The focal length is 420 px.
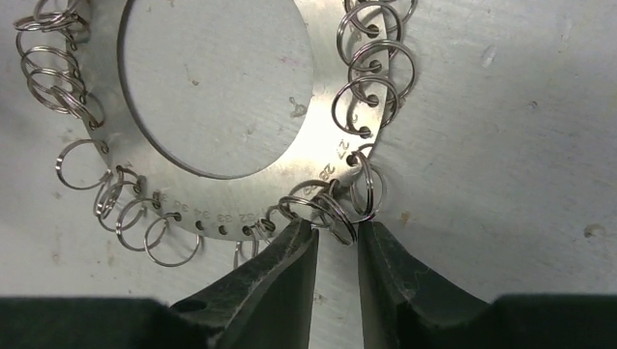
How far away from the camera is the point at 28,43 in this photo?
0.20 m

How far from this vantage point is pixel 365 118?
149mm

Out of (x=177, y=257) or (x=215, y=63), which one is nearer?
(x=215, y=63)

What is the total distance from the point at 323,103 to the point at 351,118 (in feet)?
0.04

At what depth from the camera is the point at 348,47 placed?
0.14m

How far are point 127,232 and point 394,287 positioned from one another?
0.527 ft

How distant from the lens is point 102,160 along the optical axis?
0.20m

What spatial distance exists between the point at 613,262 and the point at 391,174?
0.260ft

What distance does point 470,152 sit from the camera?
13.8 cm

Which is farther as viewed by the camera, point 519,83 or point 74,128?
point 74,128

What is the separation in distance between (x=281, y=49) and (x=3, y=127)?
15.5cm

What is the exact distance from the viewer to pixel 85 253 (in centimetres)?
21.9

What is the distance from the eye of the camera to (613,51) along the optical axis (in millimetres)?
116

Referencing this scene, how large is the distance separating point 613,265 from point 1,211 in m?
0.28

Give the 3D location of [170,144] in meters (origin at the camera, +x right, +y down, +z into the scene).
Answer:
(-0.058, -0.013, 0.183)

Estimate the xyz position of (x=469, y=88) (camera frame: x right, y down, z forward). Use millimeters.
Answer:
(53, -28, 134)

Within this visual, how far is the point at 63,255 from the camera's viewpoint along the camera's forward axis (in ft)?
0.74

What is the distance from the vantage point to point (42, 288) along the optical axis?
23.9cm

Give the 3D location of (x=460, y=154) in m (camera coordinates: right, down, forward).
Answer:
(0.052, -0.007, 0.140)

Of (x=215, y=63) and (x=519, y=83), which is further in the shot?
(x=215, y=63)

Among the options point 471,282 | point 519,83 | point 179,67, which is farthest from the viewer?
point 179,67

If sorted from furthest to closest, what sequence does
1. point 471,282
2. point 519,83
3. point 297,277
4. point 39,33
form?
1. point 39,33
2. point 471,282
3. point 519,83
4. point 297,277

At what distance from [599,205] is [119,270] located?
208mm
